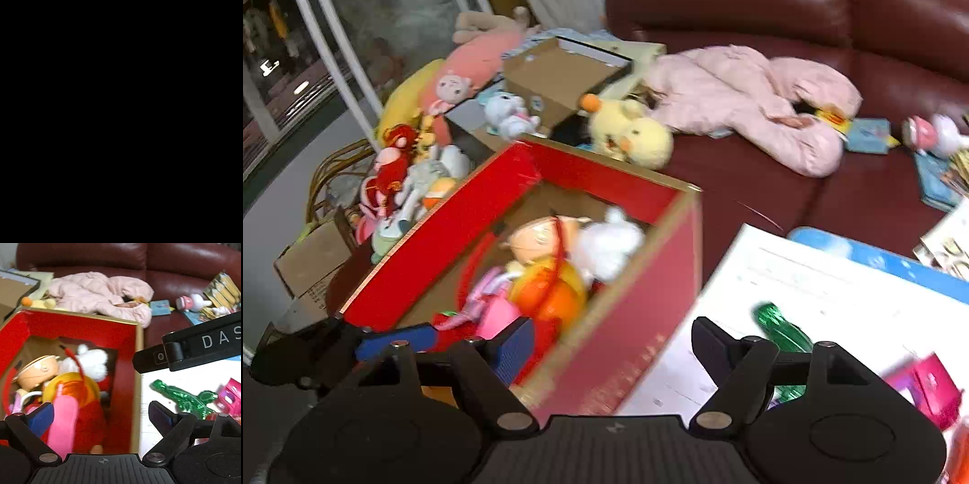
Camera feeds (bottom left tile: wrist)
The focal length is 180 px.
The estimated distance from the flat pink plastic toy at x=61, y=423 to the red-lined cardboard box at x=70, y=324 is 8 inches.
The direct distance between the spot at x=228, y=289 and the spot at x=94, y=443 works out to 45 inches.
Looking through the camera, the red-lined cardboard box at x=70, y=324 is about 14 inches away.
